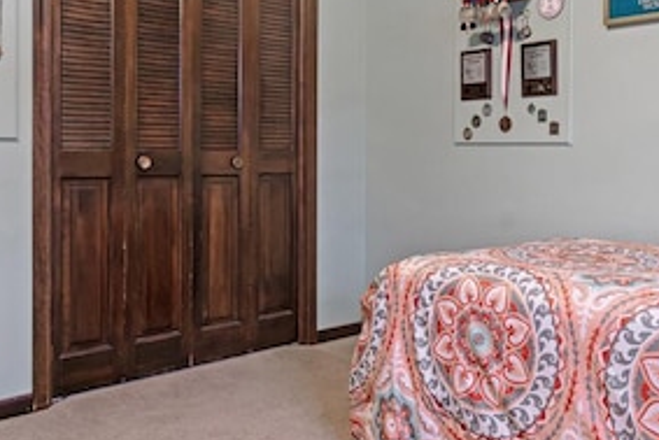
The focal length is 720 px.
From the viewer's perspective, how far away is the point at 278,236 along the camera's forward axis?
12.2ft

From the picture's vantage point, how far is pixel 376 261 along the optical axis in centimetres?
394

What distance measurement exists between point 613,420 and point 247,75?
2434 millimetres

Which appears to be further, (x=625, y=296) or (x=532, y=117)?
(x=532, y=117)

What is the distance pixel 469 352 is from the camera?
197cm

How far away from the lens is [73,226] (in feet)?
10.1

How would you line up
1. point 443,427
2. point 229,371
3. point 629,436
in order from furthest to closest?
point 229,371, point 443,427, point 629,436

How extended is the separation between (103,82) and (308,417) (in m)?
1.59

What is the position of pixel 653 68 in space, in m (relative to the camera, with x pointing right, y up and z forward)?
(1.25, 0.58, 2.61)

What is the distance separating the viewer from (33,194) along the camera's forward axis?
2.92 m

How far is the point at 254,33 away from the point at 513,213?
1.51 m

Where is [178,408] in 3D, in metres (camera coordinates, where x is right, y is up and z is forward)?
(-0.57, -0.72, 2.92)

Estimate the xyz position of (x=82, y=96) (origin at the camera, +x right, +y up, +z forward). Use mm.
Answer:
(-987, 511, 3023)

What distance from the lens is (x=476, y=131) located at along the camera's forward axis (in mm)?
3307

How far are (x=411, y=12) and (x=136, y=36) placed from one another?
1.34 meters

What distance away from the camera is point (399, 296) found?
220 cm

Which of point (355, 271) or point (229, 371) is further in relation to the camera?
point (355, 271)

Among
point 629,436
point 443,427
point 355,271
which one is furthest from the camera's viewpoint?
point 355,271

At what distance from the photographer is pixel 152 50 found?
10.5 feet

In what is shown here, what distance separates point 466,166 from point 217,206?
1.19 metres

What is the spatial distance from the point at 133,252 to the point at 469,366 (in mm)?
1773

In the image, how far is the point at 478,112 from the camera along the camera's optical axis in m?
3.29
